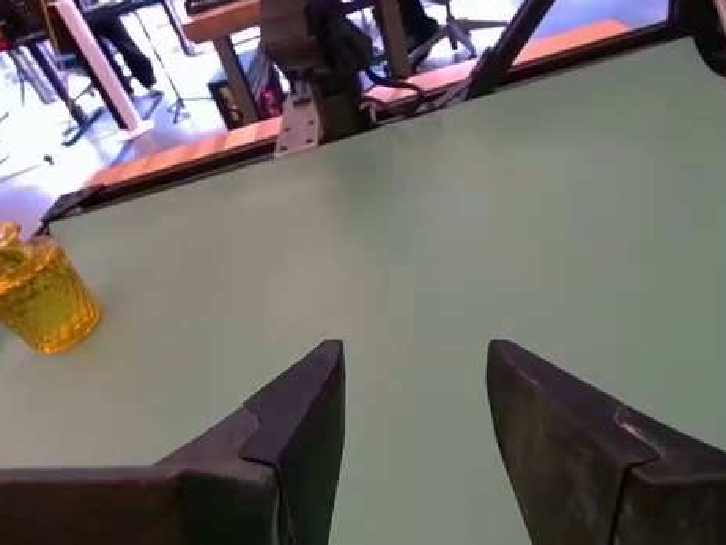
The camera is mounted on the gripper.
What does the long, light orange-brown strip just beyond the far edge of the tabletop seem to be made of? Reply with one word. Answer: Wood
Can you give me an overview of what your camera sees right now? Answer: I see a mostly empty, pale green tabletop, with my two dark gripper fingers at the bottom of the view. A yellow see-through container stands near the left edge. Beyond the table there is some dark equipment, wooden surfaces and a bright floor with furniture legs.
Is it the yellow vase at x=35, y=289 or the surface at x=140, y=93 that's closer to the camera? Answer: The yellow vase at x=35, y=289.
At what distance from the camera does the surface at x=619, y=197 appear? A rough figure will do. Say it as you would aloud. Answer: Three hundred sixty-eight millimetres.
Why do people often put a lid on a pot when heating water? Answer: A lid keeps the heat in, so the water boils sooner.
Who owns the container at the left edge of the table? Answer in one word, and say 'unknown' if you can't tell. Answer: Unknown
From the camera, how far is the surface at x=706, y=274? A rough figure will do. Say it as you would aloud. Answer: Two hundred ninety-three millimetres.
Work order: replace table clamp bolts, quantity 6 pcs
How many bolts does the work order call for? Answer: The work order calls for 6 bolts.
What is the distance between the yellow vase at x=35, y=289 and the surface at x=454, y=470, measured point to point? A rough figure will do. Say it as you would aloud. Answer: Three hundred thirty-eight millimetres.
